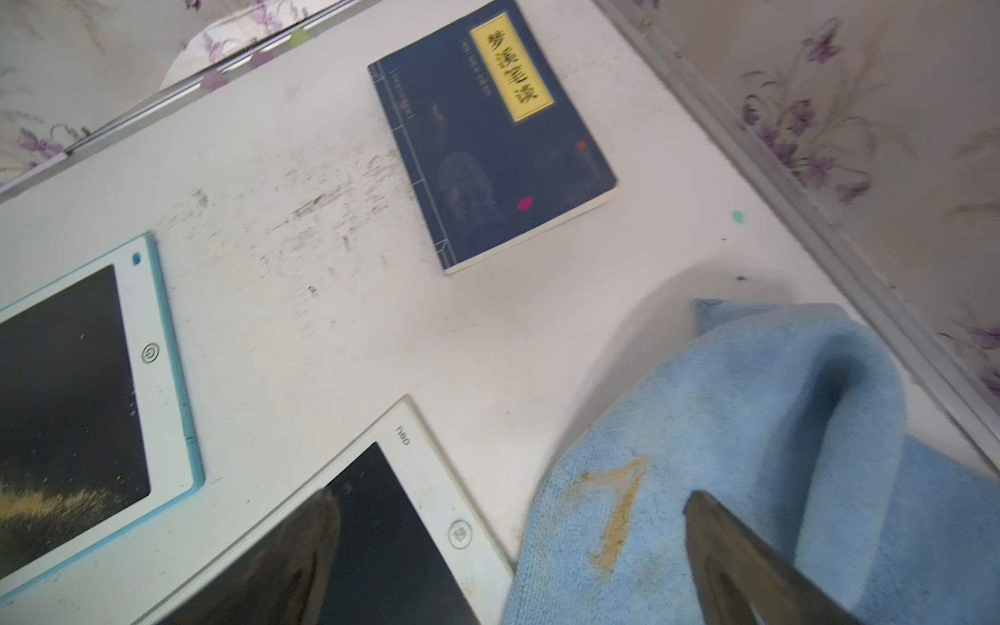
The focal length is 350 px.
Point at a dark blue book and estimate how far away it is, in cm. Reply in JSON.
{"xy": [488, 136], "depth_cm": 25.7}
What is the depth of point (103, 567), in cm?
21.4
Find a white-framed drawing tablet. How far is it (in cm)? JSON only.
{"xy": [389, 519], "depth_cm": 20.6}
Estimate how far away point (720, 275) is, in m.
0.226
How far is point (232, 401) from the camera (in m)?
0.233
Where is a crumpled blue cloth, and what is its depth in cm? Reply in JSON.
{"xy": [759, 433], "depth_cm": 20.0}
